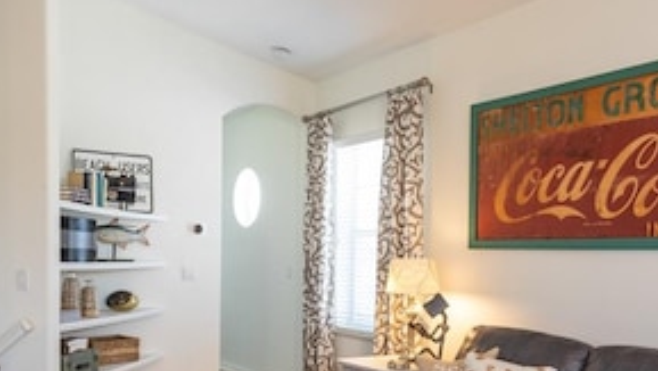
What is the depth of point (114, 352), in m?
4.61
